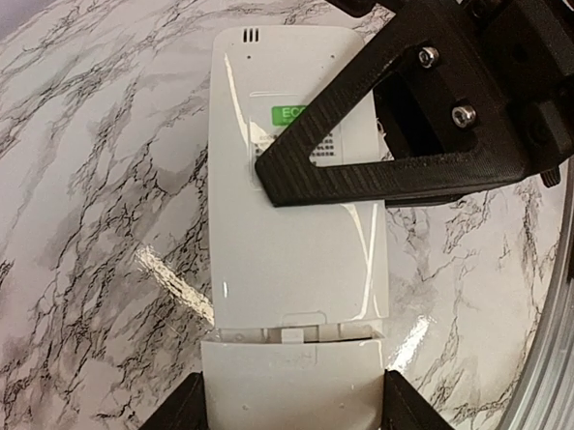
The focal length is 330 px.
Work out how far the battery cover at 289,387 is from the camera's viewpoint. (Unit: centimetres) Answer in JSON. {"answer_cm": 8.5}
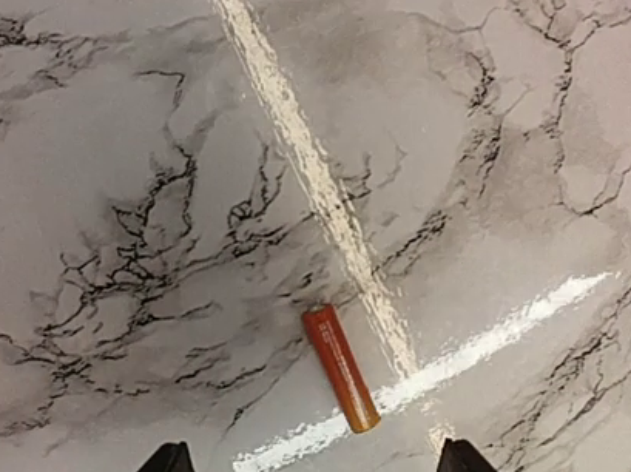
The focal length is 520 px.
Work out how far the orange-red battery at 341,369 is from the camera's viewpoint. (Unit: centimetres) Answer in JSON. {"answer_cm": 15.6}
